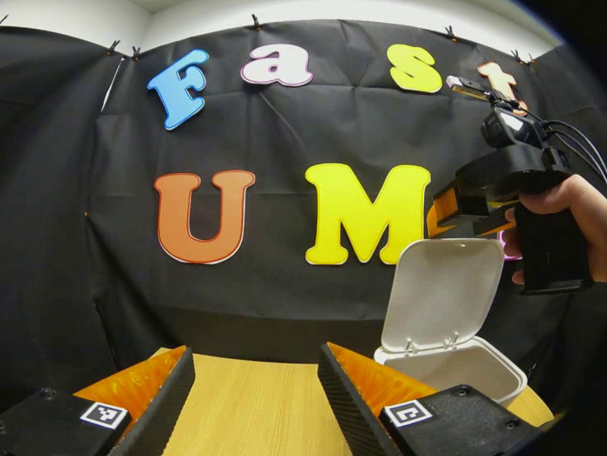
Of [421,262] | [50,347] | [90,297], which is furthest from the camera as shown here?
[90,297]

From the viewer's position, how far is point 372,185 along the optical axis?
64.9 cm

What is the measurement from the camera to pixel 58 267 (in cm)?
50.1

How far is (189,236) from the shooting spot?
66.5cm

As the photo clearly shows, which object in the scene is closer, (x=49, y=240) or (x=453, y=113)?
(x=49, y=240)

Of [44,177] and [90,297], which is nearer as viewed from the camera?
[44,177]

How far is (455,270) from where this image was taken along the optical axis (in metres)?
0.311

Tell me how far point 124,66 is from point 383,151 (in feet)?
3.324

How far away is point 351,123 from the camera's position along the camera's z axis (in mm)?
653

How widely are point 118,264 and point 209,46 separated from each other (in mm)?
899

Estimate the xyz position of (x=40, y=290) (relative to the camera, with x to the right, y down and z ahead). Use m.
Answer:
(-0.704, 0.187, 0.423)

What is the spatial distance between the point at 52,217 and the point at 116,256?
25.5 centimetres

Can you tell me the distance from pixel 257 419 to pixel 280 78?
1.000 metres

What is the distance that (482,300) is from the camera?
0.320 meters

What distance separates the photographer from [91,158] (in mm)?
634

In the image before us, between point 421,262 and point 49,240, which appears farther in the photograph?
point 49,240

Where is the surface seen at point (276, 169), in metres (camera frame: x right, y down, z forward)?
(-0.067, -0.172, 0.663)

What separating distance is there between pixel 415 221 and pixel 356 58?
57.8 centimetres

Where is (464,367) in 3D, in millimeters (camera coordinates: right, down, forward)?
(290, 258, 329)

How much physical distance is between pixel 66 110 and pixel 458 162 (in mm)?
1216

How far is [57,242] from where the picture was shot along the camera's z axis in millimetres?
504

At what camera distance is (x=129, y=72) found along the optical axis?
2.195ft

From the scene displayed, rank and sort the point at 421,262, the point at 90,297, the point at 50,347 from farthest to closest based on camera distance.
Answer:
the point at 90,297 → the point at 50,347 → the point at 421,262
